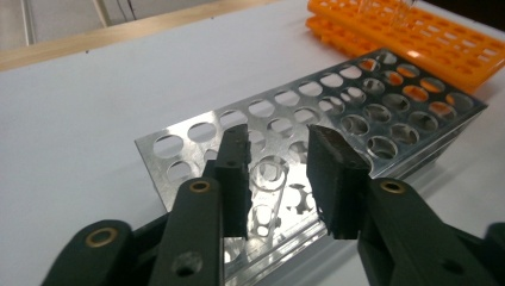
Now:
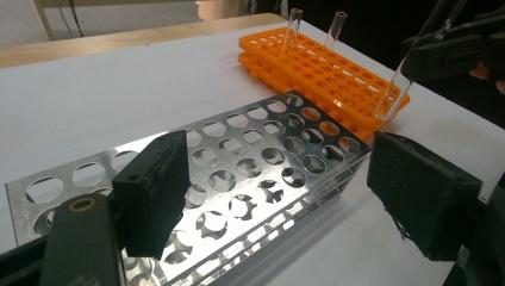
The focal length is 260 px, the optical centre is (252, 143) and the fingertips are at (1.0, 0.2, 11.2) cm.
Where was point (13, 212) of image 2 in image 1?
[148, 165]
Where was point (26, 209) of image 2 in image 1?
[157, 162]
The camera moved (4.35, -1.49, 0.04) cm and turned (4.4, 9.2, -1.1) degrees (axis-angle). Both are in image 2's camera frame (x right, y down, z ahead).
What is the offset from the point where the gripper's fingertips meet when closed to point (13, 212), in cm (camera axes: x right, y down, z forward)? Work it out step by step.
Match in image 1: (148, 165)
Lens distortion: small
Without the rotation = (148, 165) rotated by (-4.4, -9.2, 1.1) degrees = (94, 185)
Shift in x = 94 - 13 = 81 px
Pixels from centre = 94 - 252 = -158 px
Depth = (focal length × move right - pixels from centre × move ahead) / shift = (260 × 4.35 - (-158) × 0.04) / 81 = (1131 - (-6.32)) / 81 = 1137.32 / 81 = 14.0 cm
Right of the camera = (x - centre x) × depth / focal length = (13 - 252) × 14.0 / 260 = -12.9 cm
Down from the camera = (y - centre y) × depth / focal length = (212 - 143) × 14.0 / 260 = 3.7 cm
Offset = (right, down, depth) - fingertips = (-12.9, 3.7, 14.0) - (1.0, 0.2, 11.2) = (-13.9, 3.5, 2.8) cm
Between the fingers? no
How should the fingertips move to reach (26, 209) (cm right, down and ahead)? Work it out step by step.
Match in image 1: (157, 162)
Lens distortion: small
Without the rotation = (157, 162) rotated by (-4.4, -9.2, 1.1) degrees = (105, 182)
Shift in x = 105 - 26 = 79 px
Pixels from centre = 105 - 252 = -147 px
Depth = (focal length × move right - pixels from centre × move ahead) / shift = (260 × 4.35 - (-147) × 0.04) / 79 = (1131 - (-5.88)) / 79 = 1136.88 / 79 = 14.4 cm
Right of the camera ≈ -12.7 cm
Down from the camera ≈ 3.7 cm
Offset = (right, down, depth) - fingertips = (-12.7, 3.7, 14.4) - (1.0, 0.2, 11.2) = (-13.7, 3.5, 3.2) cm
Between the fingers? no
